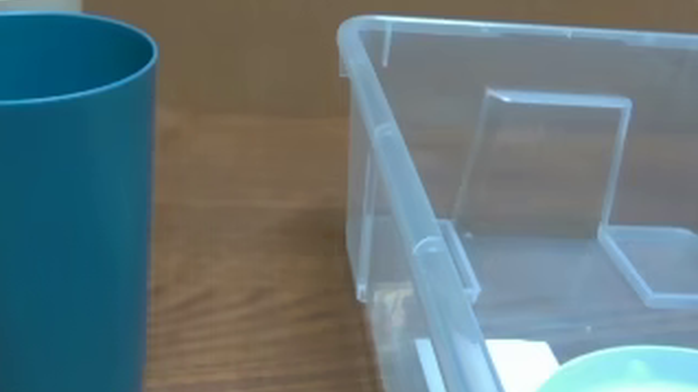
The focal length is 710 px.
Question: Depth estimate for the spot at (272, 347), please.
Answer: 36.2 cm.

Question: Let me know the depth of the spot at (696, 152).
Answer: 47.2 cm.

Question: At what distance from the camera does the spot at (60, 47) appear?
Answer: 26.8 cm.

Question: What is the depth value of the spot at (572, 88)?
Answer: 43.7 cm.

